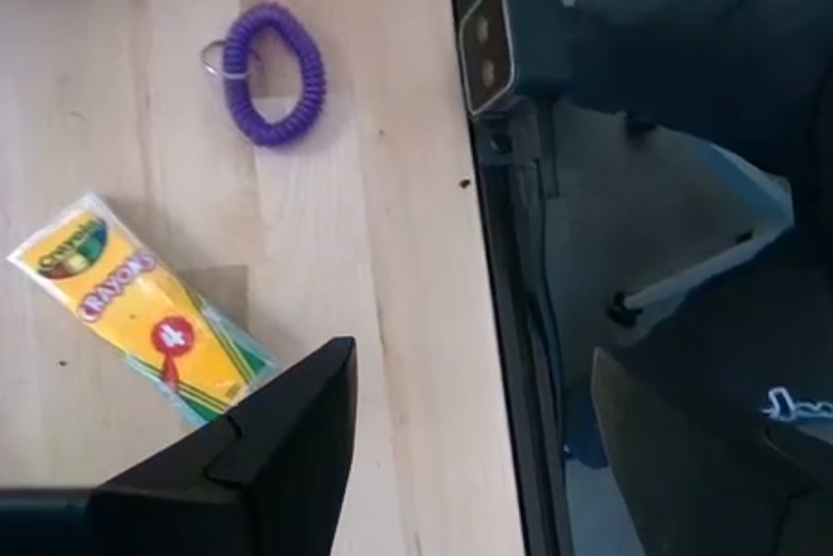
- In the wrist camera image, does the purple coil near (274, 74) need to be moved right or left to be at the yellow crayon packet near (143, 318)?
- Left
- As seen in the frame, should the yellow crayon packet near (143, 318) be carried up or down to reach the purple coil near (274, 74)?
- Up
